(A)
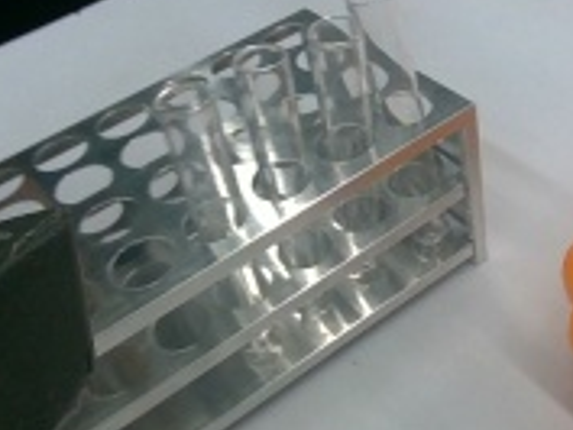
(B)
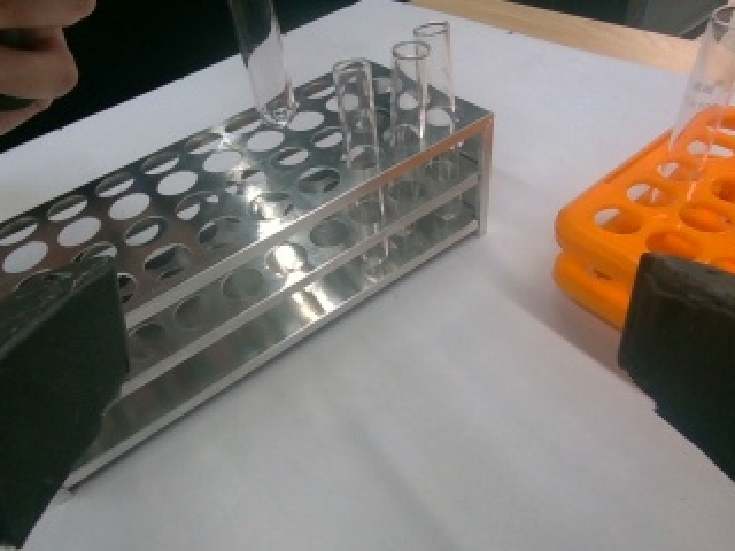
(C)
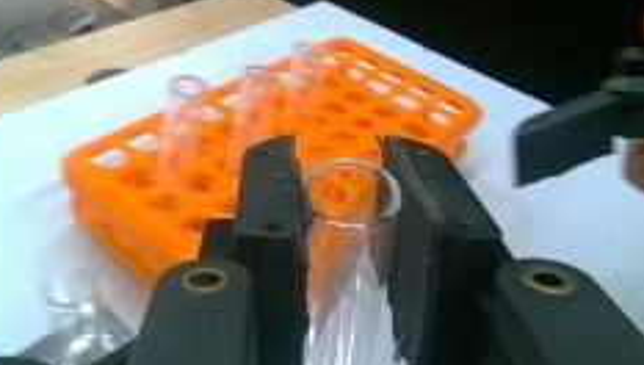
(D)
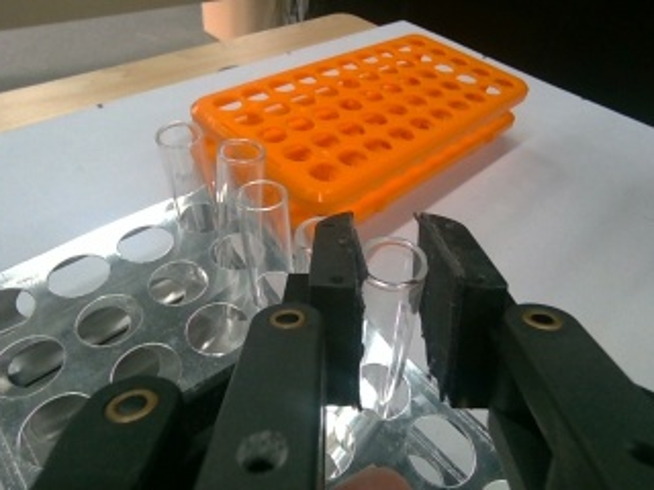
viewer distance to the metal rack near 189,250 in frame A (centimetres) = 20
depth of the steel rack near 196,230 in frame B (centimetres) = 20
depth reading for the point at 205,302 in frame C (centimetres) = 7
